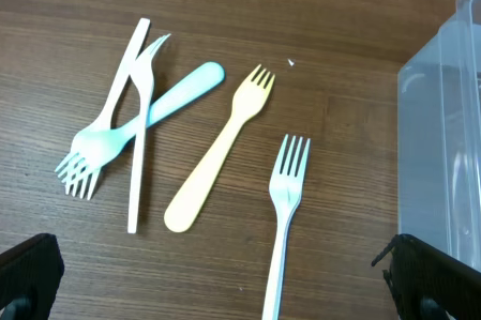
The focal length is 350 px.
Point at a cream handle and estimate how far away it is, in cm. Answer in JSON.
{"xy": [182, 211], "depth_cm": 26.6}
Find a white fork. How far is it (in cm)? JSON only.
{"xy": [287, 177], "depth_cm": 28.2}
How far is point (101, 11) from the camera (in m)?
0.321
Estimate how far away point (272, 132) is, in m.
0.297
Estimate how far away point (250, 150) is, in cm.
29.0
